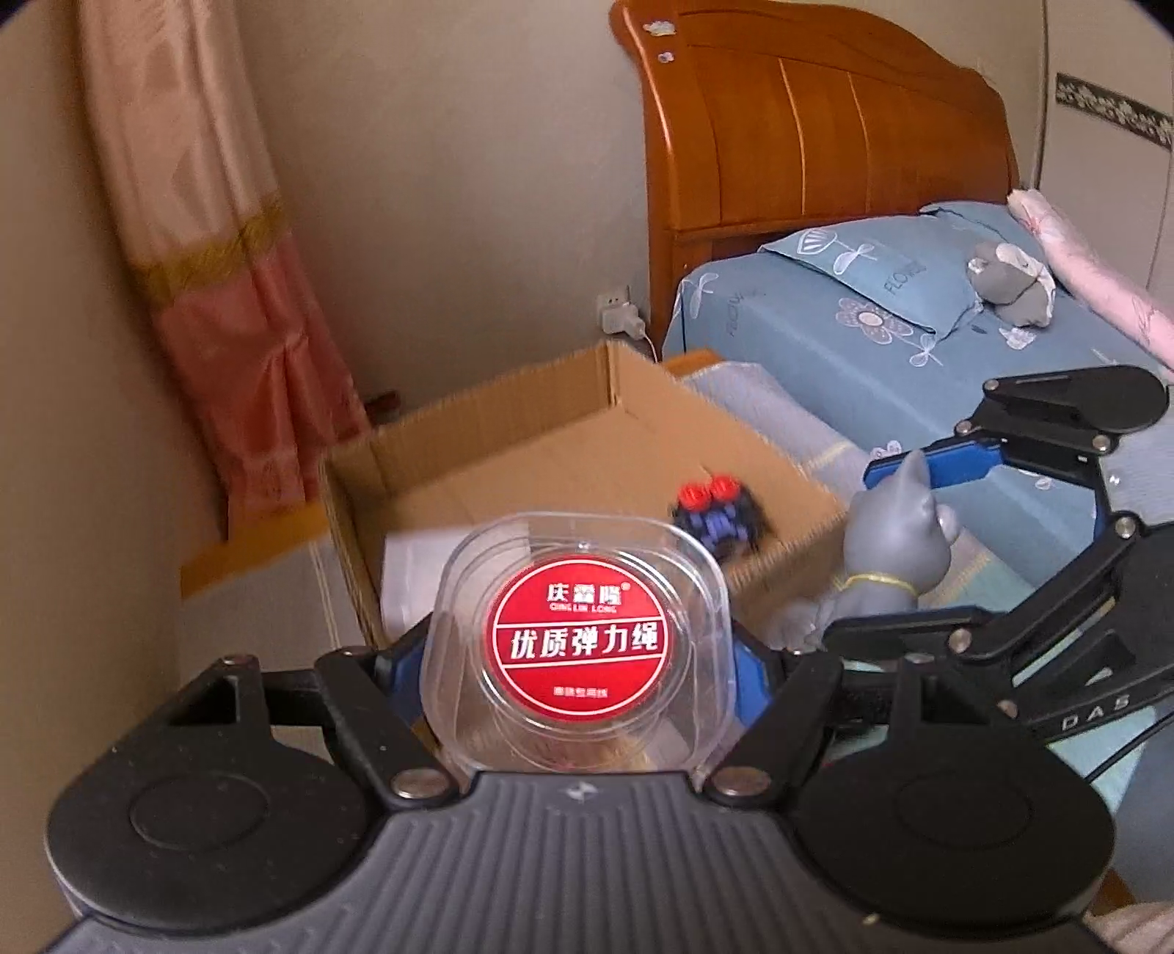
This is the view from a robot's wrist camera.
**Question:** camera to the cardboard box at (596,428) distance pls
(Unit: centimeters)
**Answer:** ~44.3 cm

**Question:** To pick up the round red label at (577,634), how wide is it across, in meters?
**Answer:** ~0.039 m

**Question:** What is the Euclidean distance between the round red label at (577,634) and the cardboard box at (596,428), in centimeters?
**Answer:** ~34.3 cm

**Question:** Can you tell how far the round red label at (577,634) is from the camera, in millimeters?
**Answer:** ~110 mm

